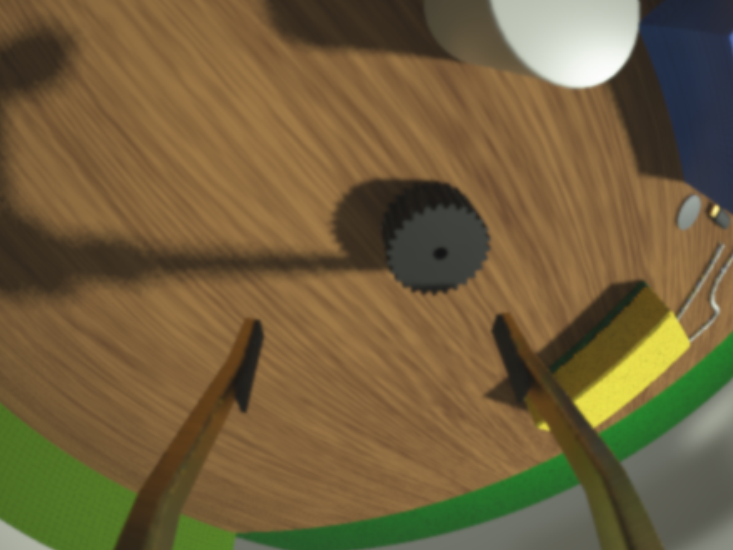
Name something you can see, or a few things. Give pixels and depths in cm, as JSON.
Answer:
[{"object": "gear", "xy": [433, 233], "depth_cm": 12.5}, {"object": "plug", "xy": [720, 216], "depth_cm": 15.1}, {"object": "sponge", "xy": [618, 356], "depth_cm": 17.6}, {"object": "coin", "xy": [688, 211], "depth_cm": 15.2}]

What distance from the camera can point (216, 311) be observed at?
0.173 meters

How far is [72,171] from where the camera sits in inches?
4.77

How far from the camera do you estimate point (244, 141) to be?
0.122 meters

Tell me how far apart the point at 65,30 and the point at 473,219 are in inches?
7.29

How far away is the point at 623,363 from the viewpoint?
17.5 centimetres

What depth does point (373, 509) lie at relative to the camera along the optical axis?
38.7 centimetres

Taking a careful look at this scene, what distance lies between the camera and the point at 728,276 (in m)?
0.198

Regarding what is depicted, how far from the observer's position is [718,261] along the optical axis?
185 millimetres

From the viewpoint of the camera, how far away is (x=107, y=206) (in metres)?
0.134

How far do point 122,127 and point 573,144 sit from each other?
193 millimetres

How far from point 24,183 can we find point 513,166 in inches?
9.57

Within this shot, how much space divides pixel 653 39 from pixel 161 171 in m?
0.222

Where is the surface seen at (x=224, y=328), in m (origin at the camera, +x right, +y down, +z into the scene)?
(-0.076, 0.030, 0.181)

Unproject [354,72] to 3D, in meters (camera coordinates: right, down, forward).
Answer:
(-0.003, -0.070, 0.110)
